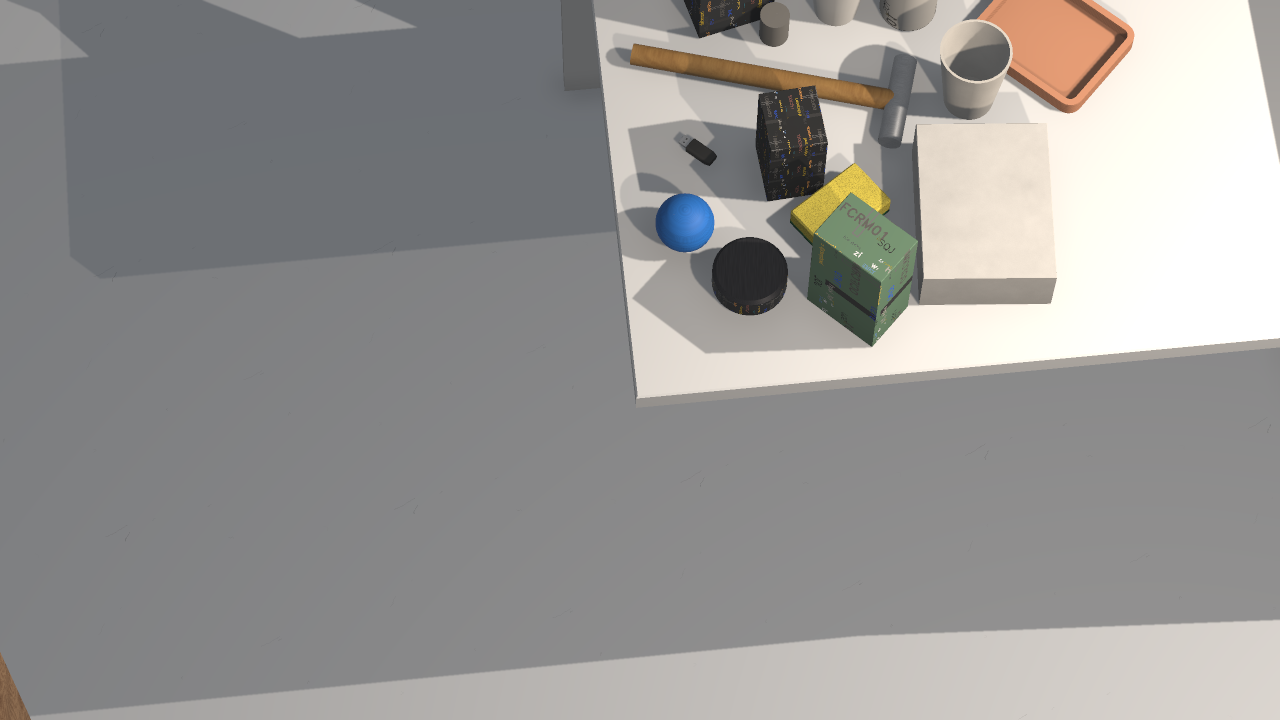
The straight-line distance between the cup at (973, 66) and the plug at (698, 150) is 1.1 feet.
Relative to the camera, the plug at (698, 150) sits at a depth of 14.0 feet.
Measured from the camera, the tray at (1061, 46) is 14.2 feet away.
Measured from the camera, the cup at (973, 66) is 14.1 feet away.
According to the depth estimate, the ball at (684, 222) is 13.7 feet from the camera.
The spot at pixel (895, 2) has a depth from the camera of 14.1 feet.
